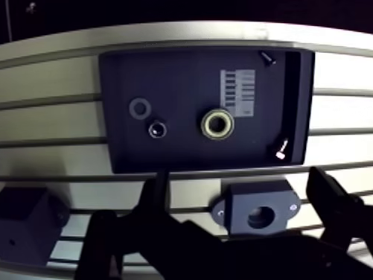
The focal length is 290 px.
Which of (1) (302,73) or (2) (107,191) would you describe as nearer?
(1) (302,73)

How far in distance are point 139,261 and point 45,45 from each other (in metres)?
0.314

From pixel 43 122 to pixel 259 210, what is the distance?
289 mm

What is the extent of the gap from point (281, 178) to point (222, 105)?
125 mm

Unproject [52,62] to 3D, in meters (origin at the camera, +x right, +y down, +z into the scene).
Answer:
(-0.145, -0.084, 0.277)

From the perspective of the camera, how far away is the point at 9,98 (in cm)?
28.9

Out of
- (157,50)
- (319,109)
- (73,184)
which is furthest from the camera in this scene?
(73,184)

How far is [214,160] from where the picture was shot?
1.043 feet

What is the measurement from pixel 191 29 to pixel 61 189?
248 millimetres

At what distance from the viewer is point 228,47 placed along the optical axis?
250 millimetres

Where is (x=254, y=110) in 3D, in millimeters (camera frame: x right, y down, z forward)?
(72, -31, 298)

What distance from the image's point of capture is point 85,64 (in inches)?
11.03

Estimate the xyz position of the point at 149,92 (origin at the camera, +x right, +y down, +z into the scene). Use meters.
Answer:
(-0.038, -0.048, 0.289)

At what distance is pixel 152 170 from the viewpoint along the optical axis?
29.8cm

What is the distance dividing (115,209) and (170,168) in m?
0.105

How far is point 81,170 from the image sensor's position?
32.8cm

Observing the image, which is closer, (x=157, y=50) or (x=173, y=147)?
(x=157, y=50)

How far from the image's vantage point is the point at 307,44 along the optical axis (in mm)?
281

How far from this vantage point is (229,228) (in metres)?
0.338

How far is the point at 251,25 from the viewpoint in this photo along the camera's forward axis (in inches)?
10.66

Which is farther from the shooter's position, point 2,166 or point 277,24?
point 2,166

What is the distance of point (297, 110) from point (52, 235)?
0.334m

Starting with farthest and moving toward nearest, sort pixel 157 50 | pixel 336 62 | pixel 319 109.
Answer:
1. pixel 319 109
2. pixel 336 62
3. pixel 157 50
